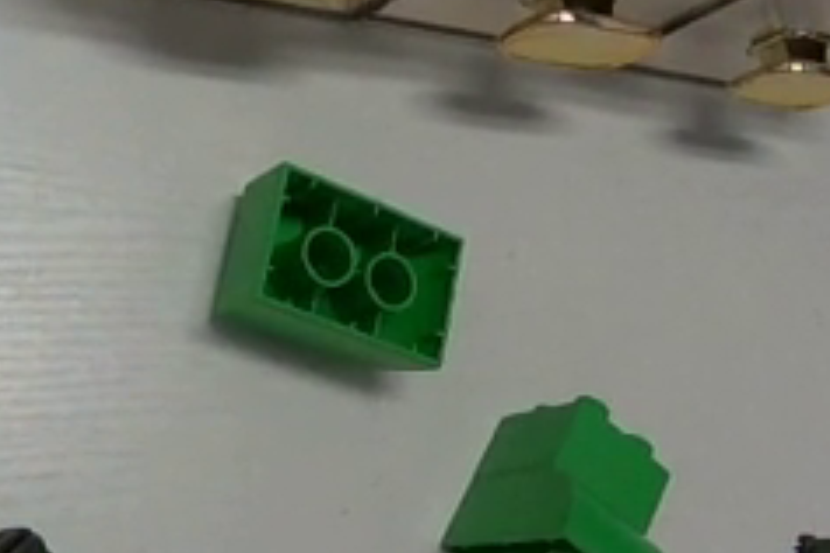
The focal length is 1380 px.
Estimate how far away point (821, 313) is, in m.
0.421
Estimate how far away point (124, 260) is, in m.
0.292
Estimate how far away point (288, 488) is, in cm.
30.7
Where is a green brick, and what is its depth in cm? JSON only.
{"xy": [334, 274], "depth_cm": 30.0}
